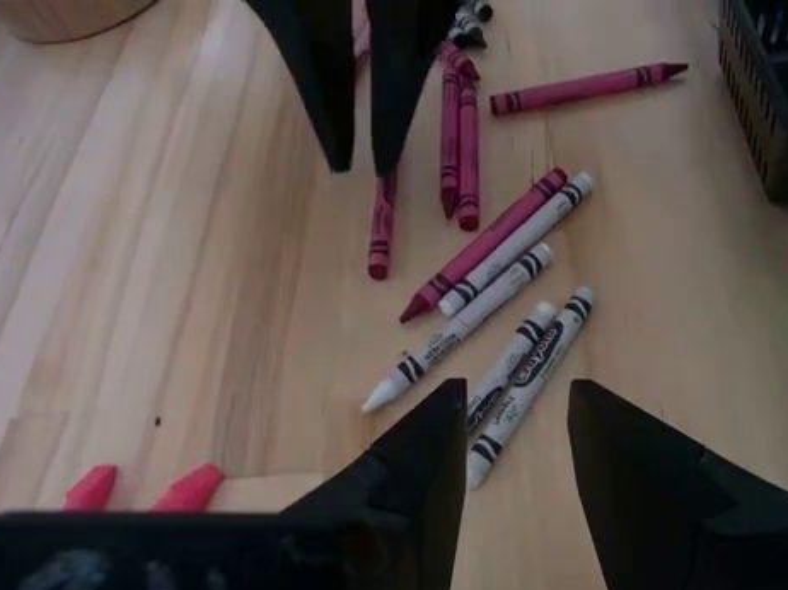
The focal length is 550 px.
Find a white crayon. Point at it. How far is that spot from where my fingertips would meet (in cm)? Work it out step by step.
Where the fingertips would meet: pixel (523, 407), depth: about 11.0 cm
White crayon: pixel (410, 369), depth: about 19.9 cm
Forward = object depth - fingertip depth = 19.9 - 11.0 = 8.9 cm
Right of the fingertips: about -3.3 cm
Down from the fingertips: about 0.2 cm
Total distance = sqrt(forward^2 + right^2 + down^2) = sqrt(8.9^2 + (-3.3)^2 + 0.2^2) = 9.5 cm
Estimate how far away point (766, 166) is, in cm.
20.5
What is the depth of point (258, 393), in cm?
21.0
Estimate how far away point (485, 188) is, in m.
0.242
